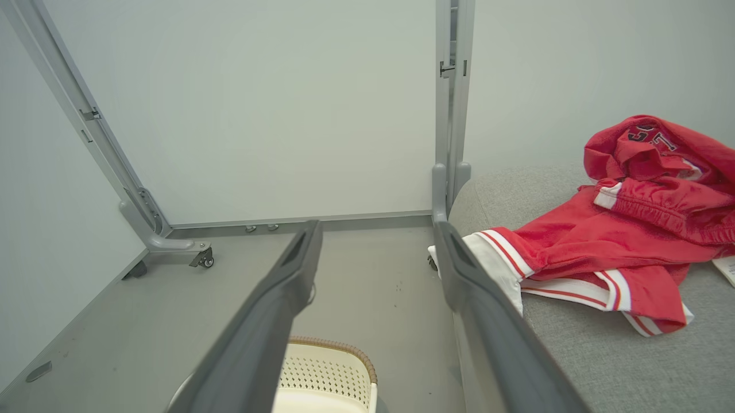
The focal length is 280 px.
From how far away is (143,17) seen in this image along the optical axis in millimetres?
653

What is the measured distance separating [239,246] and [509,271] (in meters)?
0.918

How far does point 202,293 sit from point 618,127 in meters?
0.977

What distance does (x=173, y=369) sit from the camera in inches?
24.69

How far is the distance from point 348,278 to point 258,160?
44.2 cm

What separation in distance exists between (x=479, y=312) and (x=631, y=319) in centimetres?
26.8

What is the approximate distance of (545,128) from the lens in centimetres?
72.9

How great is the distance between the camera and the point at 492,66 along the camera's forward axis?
66.4 centimetres

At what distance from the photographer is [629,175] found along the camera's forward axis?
28.6 cm

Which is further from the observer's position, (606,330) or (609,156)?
(609,156)

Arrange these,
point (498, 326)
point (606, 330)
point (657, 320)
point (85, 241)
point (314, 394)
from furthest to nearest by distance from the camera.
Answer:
point (85, 241) > point (314, 394) > point (606, 330) > point (657, 320) > point (498, 326)

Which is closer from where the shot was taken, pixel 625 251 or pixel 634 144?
pixel 625 251

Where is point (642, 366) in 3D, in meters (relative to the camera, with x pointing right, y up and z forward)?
(0.218, -0.129, 0.211)

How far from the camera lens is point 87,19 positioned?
657 mm

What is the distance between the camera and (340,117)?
29.94 inches

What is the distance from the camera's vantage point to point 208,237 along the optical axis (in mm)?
1054

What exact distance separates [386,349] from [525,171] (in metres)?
0.455

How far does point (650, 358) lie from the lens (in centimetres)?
21.3

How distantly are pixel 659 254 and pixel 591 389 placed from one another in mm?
134

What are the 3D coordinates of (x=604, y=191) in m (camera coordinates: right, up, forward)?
(0.242, 0.013, 0.281)

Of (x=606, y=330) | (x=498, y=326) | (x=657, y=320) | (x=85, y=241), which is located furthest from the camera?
(x=85, y=241)

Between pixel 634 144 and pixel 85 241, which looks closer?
pixel 634 144

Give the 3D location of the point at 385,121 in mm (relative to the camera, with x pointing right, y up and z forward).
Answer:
(49, 224, 757)
